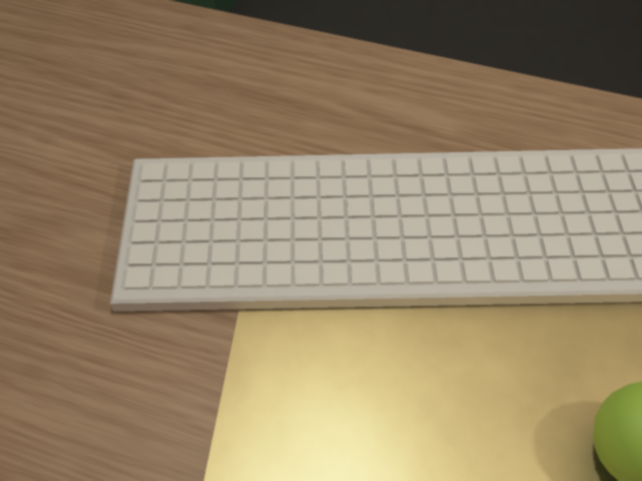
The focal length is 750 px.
Question: Depth reading at the spot at (x=490, y=338)? (in cm)
Answer: 50

Question: Estimate the distance that separates the spot at (x=574, y=368) and the keyboard located at (x=420, y=229). (in cm)
Answer: 13

Question: Give the 3D distance separating the spot at (x=566, y=430) and the spot at (x=490, y=338). (in cm)
Answer: 7

Question: Estimate the camera's range to the keyboard located at (x=420, y=229). (in cm)
Answer: 53

